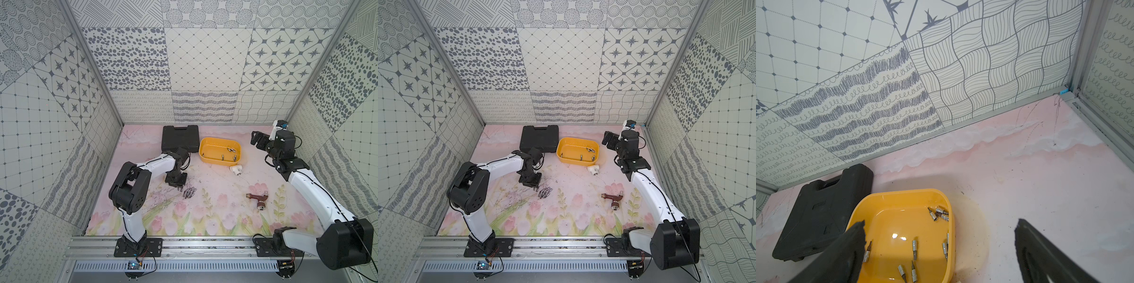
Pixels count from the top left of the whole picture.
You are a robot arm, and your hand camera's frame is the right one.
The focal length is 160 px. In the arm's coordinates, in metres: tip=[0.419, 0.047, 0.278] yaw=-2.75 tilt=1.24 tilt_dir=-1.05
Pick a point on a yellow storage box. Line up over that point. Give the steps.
Yellow storage box: pixel (895, 218)
Where the gripper would land: (992, 274)
Offset right in the image ≈ -0.209 m
Offset up in the image ≈ 0.106 m
Image right, in the arm's axes = (cos(yaw), sin(yaw)) = (cos(-2.75), sin(-2.75)) = (-0.924, -0.382)
Image up, in the arm's axes = (-sin(yaw), cos(yaw)) = (0.382, -0.924)
Move = offset right · image right + offset up · image up = -0.209 · (-0.924, -0.382) + 0.106 · (0.382, -0.924) = (0.234, -0.018) m
New position = tip + move = (0.419, 0.047) + (0.234, -0.018) = (0.653, 0.029) m
Distance to move = √(0.234² + (-0.018)²) = 0.235 m
Lined up before the move (within 0.02 m)? 0.235 ≥ 0.02, so no
